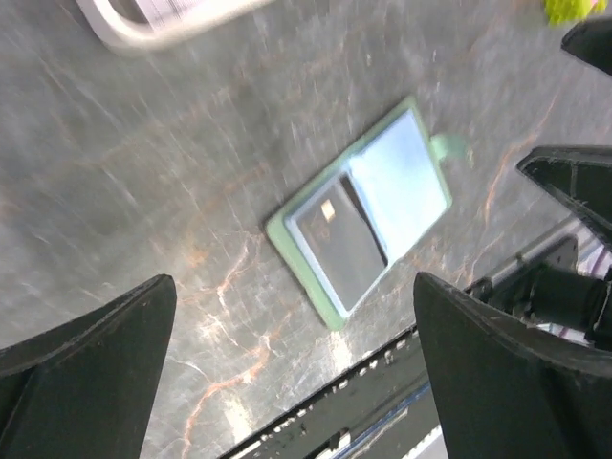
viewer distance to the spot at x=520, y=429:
7.9 cm
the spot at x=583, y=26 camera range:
19.2 cm
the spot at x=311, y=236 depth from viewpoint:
27.1 cm
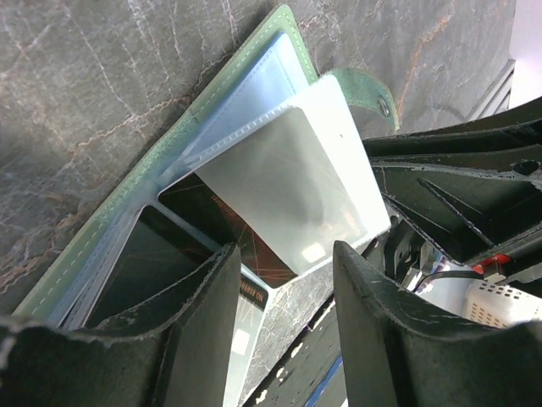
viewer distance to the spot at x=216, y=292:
10.1 cm
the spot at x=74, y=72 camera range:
9.6 cm
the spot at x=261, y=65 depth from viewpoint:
14.0 cm
